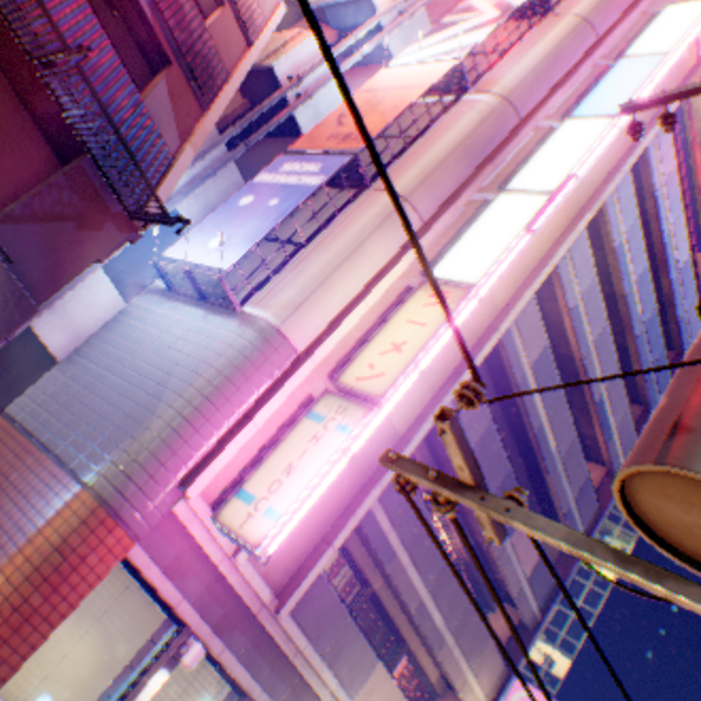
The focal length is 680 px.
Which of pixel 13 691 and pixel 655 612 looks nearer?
pixel 13 691

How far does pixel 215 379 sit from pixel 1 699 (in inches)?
480

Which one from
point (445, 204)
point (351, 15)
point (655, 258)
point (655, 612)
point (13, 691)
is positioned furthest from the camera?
point (655, 612)

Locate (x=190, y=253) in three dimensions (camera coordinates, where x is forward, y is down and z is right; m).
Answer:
(14.77, -2.21, -3.63)

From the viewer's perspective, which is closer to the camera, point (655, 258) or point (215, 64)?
point (215, 64)

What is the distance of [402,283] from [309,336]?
2971 mm

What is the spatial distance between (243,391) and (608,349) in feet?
49.0

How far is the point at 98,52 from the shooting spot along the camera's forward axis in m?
9.25

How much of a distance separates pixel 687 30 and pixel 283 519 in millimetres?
17892

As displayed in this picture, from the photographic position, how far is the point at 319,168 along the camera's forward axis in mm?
15576

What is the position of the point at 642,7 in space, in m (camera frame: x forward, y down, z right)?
(20.49, -10.43, 8.72)

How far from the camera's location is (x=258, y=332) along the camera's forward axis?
1339cm

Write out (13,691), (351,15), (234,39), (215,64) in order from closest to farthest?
(215,64) → (234,39) → (13,691) → (351,15)

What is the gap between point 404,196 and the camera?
15469 millimetres

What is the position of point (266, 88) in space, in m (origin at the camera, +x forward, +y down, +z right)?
(19.43, -7.93, -2.54)

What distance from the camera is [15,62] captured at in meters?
8.40

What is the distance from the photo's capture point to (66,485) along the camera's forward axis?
38.8ft

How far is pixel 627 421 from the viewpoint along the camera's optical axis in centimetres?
2587

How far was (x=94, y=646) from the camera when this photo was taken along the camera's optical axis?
20759 millimetres

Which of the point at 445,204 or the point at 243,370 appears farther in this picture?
the point at 445,204

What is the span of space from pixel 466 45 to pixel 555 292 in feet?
26.0

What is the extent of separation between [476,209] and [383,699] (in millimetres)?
12278

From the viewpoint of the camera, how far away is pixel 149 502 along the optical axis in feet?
39.1
